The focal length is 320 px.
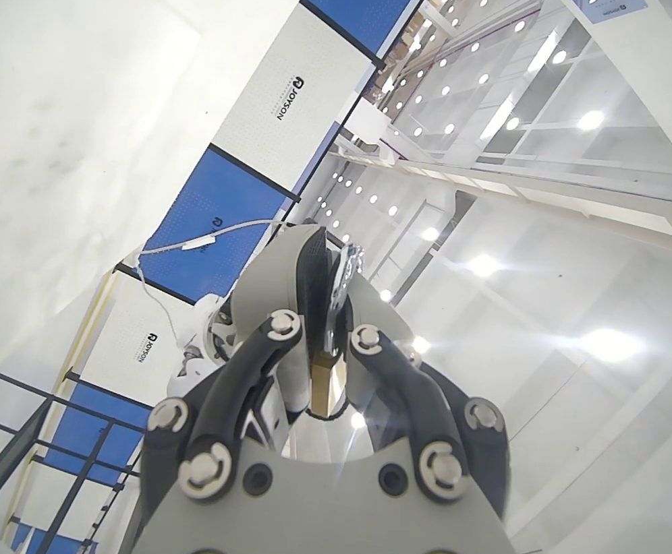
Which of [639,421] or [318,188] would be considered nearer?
[639,421]

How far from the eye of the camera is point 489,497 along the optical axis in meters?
0.062

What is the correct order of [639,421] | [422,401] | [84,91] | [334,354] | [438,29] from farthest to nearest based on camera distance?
[438,29], [639,421], [84,91], [334,354], [422,401]

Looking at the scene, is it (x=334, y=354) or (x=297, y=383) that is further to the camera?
(x=334, y=354)

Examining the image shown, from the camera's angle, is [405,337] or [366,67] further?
[366,67]

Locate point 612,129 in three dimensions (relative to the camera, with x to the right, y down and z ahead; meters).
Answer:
(3.349, -1.772, 3.649)

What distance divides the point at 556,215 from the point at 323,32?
380.7cm

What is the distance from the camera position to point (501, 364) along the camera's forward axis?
4.452 m

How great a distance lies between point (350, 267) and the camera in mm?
122

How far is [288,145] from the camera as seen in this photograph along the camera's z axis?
2806 millimetres

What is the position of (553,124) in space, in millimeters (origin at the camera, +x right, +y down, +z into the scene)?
(2991, -2089, 4215)

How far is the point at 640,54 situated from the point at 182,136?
3468mm

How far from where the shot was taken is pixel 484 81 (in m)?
5.311

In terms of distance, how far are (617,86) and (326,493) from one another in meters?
5.443

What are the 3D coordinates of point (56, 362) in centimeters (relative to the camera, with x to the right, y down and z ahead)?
(-267.9, 82.5, 297.6)

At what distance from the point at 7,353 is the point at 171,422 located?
34.3cm

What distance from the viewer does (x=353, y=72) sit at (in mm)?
2616

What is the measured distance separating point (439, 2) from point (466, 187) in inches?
158.08

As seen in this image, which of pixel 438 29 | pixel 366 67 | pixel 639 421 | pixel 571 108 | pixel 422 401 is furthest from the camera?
pixel 438 29

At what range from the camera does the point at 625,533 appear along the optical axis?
9.318 feet

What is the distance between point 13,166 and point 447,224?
19.990 feet

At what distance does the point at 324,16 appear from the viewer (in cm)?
244.4

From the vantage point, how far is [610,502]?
119.52 inches
